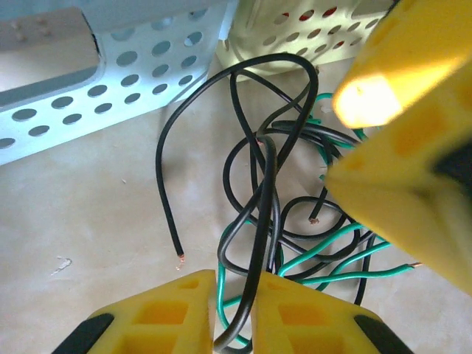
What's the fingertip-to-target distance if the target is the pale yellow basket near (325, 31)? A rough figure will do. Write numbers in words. sixteen centimetres
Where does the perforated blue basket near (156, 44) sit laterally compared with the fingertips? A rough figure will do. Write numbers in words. left: three centimetres
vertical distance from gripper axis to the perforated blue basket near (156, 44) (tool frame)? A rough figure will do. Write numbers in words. up: seven centimetres
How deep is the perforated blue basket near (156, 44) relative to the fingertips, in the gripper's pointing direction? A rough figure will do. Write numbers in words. five centimetres
